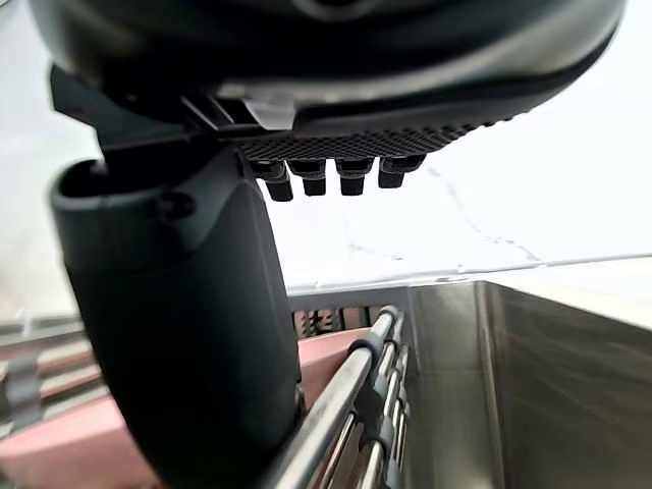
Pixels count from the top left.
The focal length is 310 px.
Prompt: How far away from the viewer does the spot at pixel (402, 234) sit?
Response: Around 43.1cm.

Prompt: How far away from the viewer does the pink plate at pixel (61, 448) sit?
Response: Around 14.5cm.

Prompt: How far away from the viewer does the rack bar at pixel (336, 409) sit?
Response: Around 7.6cm.

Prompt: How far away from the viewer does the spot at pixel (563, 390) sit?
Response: Around 16.6cm.

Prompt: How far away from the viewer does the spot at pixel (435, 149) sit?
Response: Around 8.9cm.

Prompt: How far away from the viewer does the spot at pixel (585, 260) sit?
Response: Around 37.0cm.

